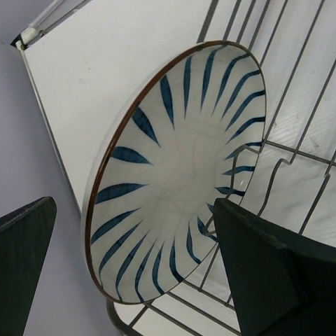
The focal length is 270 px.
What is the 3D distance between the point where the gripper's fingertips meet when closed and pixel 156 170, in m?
0.039

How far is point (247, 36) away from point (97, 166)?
0.795ft

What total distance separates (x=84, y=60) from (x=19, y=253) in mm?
313

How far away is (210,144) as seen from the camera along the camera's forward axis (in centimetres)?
22.2

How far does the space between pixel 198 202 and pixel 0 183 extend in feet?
0.804

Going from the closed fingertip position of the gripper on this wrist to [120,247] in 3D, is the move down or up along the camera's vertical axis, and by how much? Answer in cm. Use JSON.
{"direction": "down", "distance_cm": 3.3}

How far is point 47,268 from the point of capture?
33.1cm

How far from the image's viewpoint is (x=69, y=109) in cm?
36.5

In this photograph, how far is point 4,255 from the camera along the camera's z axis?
9.3 centimetres

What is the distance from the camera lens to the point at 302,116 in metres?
0.279

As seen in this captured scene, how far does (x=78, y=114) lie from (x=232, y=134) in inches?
8.52

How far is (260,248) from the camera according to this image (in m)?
0.094

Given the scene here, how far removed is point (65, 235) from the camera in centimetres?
36.8

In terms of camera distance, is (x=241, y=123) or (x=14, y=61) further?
(x=14, y=61)

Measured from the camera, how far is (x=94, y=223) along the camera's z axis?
0.147 metres

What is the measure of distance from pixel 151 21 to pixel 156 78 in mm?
230

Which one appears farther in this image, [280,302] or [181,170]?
[181,170]

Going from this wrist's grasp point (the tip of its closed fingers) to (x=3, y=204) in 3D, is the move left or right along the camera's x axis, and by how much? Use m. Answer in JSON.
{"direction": "left", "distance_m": 0.179}

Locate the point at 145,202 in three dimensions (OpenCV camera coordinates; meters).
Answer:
(-0.016, 0.023, 0.184)

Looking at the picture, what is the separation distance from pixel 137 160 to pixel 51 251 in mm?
257

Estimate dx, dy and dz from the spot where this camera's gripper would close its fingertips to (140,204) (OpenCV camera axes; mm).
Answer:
(0, 5, 32)

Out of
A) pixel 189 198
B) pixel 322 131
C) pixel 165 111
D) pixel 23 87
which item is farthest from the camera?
pixel 23 87

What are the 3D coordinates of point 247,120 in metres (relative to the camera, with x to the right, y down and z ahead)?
(0.072, -0.043, 0.253)

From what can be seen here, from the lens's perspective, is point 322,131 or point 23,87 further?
point 23,87

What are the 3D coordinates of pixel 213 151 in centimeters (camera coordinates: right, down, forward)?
(3.7, -1.4, 23.1)

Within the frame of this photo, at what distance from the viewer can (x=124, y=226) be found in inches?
6.88

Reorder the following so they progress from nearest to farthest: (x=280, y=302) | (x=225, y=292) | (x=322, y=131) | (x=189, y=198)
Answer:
(x=280, y=302) → (x=189, y=198) → (x=322, y=131) → (x=225, y=292)
